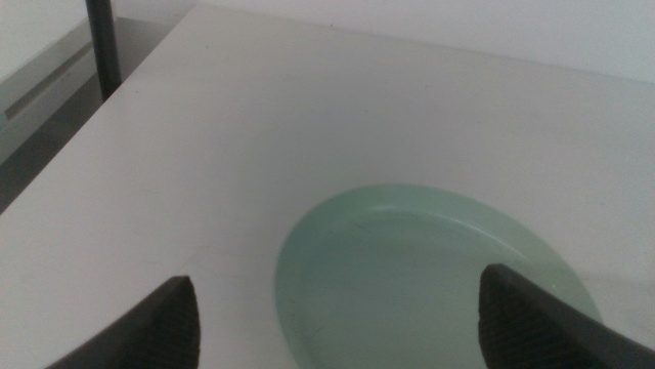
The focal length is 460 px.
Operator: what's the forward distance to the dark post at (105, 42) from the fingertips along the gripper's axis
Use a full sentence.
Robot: Along the gripper's pointing direction, the dark post at (105, 42) lies ahead of the fingertips by 29.4 cm.
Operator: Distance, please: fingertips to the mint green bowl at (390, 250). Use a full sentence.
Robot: The mint green bowl at (390, 250) lies roughly 18.5 cm from the fingertips.
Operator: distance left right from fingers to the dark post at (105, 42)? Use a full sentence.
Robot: The TCP must translate sideways to align with the dark post at (105, 42), by 18.1 cm to the left.
